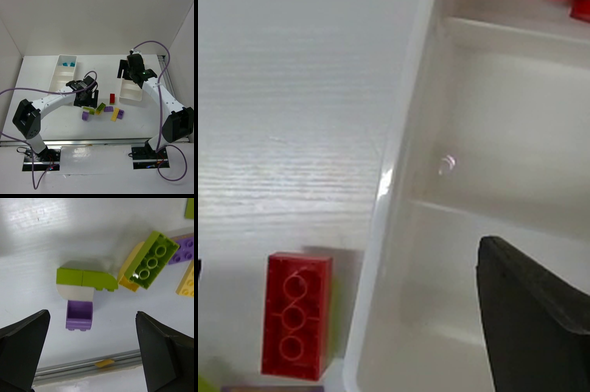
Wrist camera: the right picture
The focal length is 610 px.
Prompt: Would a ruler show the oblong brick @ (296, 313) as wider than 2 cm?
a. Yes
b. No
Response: a

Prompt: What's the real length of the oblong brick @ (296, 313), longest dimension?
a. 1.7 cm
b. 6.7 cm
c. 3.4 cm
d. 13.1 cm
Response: b

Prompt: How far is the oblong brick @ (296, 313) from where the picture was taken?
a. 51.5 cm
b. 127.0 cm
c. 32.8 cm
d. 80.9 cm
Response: c

